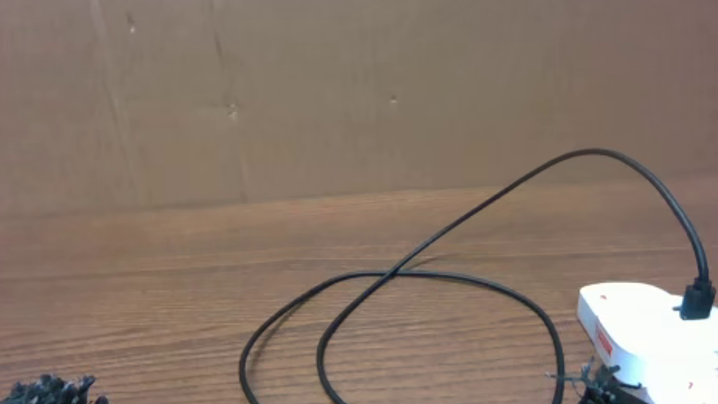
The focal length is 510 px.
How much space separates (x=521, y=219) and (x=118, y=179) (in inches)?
19.77

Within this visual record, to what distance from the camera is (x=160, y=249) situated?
1.809 ft

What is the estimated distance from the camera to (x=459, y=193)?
2.025 ft

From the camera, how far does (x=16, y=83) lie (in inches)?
23.74

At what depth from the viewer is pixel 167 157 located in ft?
2.082

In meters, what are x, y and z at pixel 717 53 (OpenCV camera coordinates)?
(0.381, -0.158, 0.559)

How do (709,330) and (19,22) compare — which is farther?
(19,22)

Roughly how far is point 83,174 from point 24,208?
0.368 feet

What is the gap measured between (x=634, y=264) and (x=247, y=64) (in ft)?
1.472

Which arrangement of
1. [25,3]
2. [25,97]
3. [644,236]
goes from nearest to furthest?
[644,236] → [25,3] → [25,97]

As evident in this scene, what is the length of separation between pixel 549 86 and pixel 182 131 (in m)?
0.436

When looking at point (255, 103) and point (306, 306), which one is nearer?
point (306, 306)

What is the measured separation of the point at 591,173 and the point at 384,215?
25.7 cm

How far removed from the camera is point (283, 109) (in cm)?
60.3

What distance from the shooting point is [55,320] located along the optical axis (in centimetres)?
44.2

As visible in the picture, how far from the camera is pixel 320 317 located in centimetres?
42.0

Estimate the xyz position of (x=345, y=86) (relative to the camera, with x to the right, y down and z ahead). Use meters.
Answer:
(-0.016, -0.133, 0.589)

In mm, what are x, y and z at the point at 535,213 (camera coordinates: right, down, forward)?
(190, 13, 555)

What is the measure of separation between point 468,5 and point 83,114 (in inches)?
18.72

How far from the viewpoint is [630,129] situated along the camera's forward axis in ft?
1.959

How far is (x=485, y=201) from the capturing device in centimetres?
59.1

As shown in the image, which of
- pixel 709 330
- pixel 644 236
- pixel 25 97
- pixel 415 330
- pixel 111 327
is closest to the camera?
pixel 709 330

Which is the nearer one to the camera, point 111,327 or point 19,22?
point 111,327
